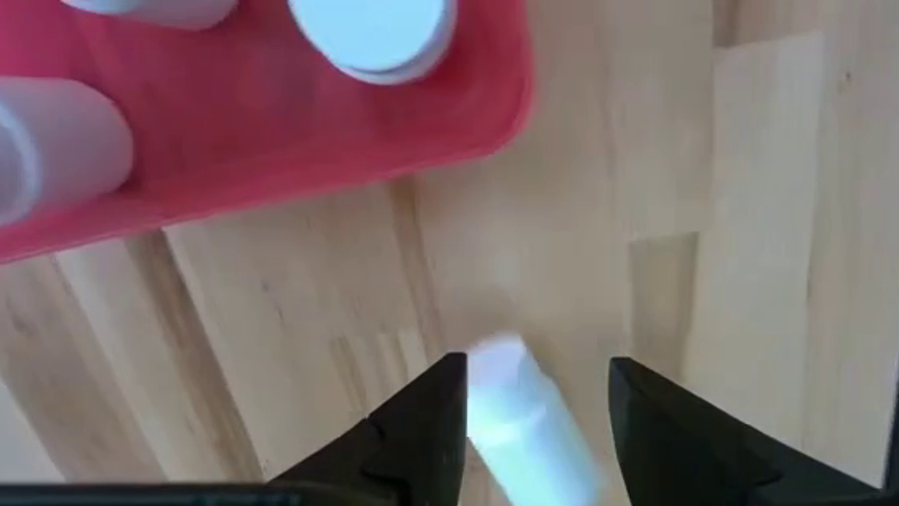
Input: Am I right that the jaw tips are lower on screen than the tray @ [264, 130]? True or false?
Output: True.
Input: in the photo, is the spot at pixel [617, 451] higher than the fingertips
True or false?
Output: False.
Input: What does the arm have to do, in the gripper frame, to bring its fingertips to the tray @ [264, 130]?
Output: In the end effector's frame, the offset from the fingertips to the tray @ [264, 130] is 9.8 cm to the left, 4.6 cm up and 10.6 cm forward.
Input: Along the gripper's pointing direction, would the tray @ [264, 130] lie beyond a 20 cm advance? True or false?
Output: false
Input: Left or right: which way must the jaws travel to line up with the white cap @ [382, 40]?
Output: The white cap @ [382, 40]? left.
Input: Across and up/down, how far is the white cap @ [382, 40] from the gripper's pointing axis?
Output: Go 3.7 cm to the left and 7.0 cm up.
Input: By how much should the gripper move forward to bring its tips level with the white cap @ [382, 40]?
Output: Estimated 3.8 cm.
